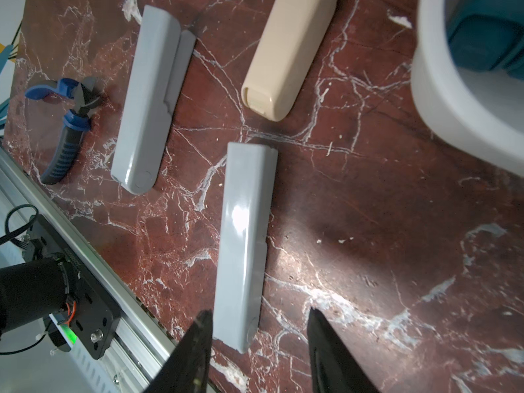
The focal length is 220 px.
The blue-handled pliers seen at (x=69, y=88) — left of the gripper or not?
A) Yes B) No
A
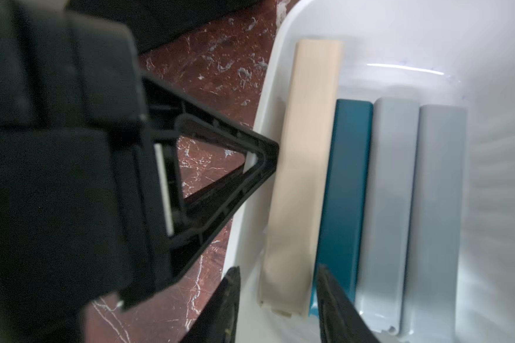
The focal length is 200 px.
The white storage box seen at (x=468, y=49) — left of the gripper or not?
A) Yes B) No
B
